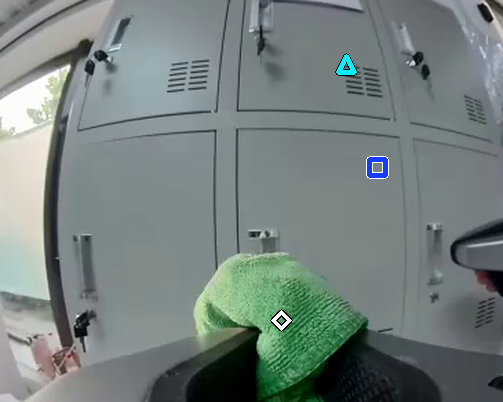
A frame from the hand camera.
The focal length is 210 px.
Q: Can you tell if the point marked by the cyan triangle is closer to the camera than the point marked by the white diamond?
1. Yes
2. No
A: 2.
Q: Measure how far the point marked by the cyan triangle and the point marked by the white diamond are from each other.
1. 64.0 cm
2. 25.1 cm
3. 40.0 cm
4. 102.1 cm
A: 3.
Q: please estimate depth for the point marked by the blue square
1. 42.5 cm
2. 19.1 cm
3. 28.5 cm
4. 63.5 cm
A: 3.
